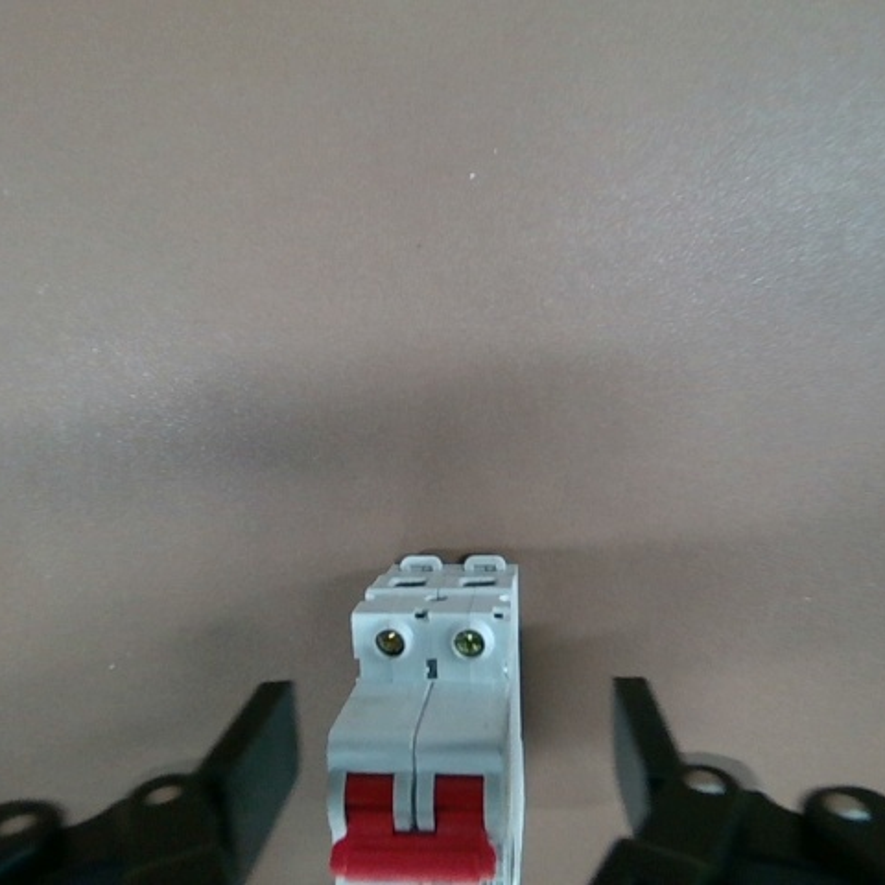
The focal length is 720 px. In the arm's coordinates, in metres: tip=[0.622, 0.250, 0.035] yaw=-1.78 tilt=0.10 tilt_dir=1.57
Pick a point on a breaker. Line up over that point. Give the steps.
Breaker: at (434, 708)
Going straight down, the gripper lands at: (453, 705)
Error right in the image ≈ -0.002 m
Error up in the image ≈ 0.006 m
Image right, in the arm's axes = (cos(yaw), sin(yaw)) = (cos(-1.78), sin(-1.78)) = (-0.208, -0.978)
Image up, in the arm's axes = (-sin(yaw), cos(yaw)) = (0.978, -0.208)
Move = error right × image right + error up × image up = -0.002 × (-0.208, -0.978) + 0.006 × (0.978, -0.208) = (0.006, 0.001) m
Goal = tip + move = (0.622, 0.250) + (0.006, 0.001) = (0.628, 0.251) m
Distance to move = √(0.006² + 0.001²) = 0.006 m
Lined up before the move (within 0.02 m)? 0.006 < 0.02, so yes
